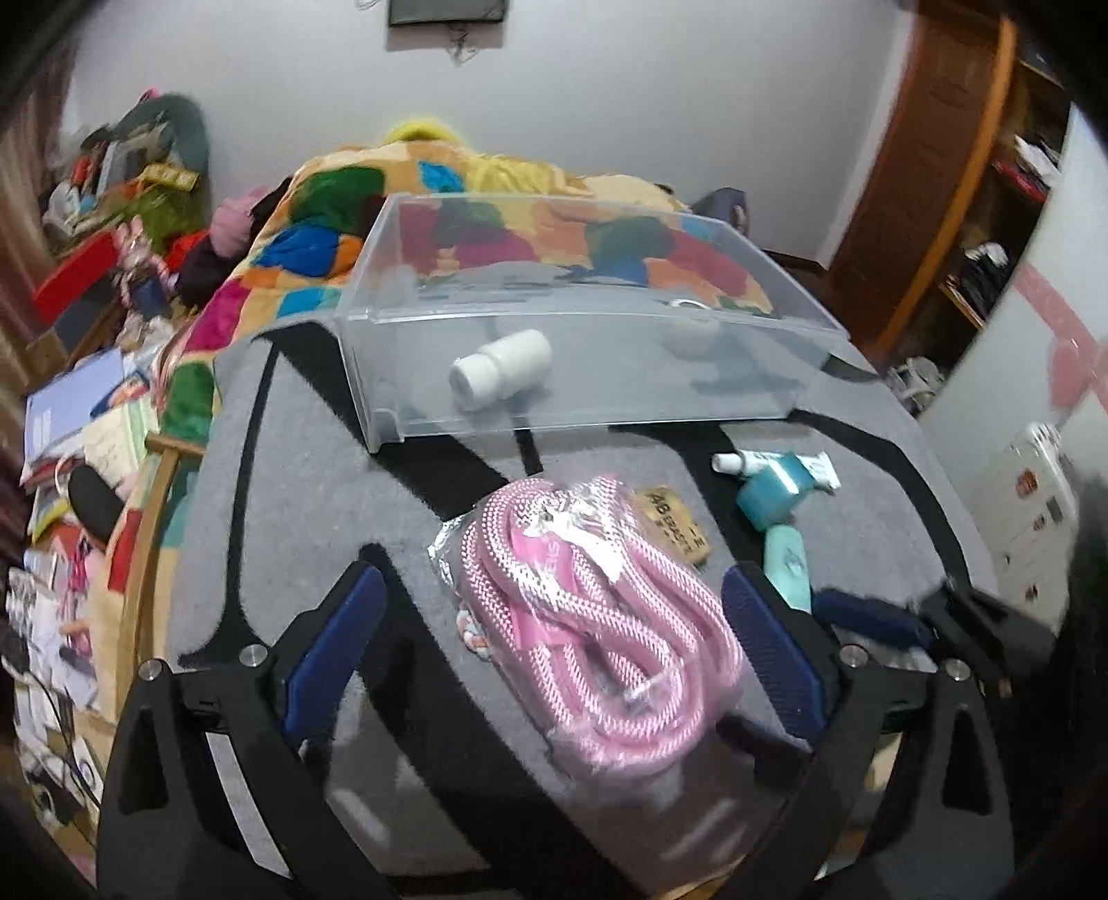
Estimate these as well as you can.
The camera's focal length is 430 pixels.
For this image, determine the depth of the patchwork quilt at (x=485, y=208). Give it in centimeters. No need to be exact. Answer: ~25 cm
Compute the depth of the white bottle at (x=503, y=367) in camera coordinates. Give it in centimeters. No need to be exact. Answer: ~18 cm
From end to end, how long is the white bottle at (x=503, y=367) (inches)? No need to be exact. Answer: ~2 in
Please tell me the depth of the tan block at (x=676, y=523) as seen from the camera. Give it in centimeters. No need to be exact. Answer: ~18 cm
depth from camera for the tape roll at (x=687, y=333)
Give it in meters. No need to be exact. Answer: ~0.18 m
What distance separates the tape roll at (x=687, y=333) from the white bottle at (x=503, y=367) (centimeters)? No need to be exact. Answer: ~8 cm
